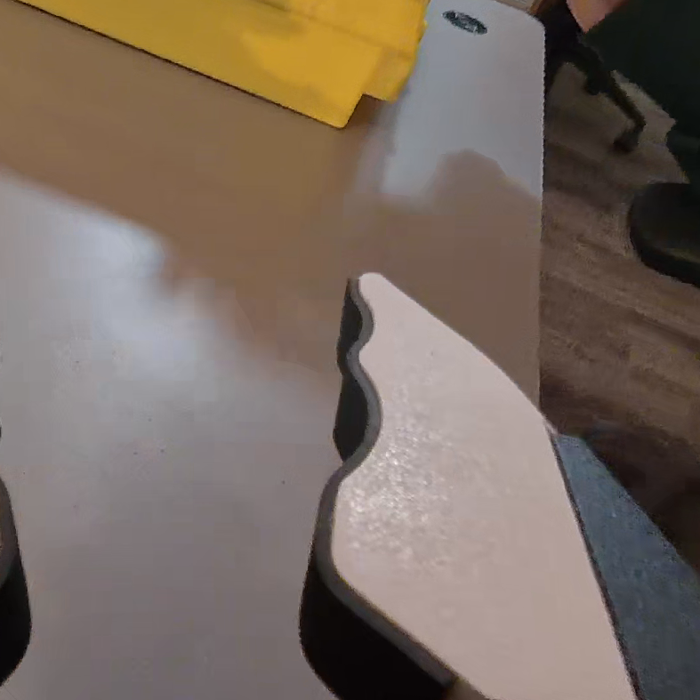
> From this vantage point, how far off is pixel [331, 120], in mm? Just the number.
389
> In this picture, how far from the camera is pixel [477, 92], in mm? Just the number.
496
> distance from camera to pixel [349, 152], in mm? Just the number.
383
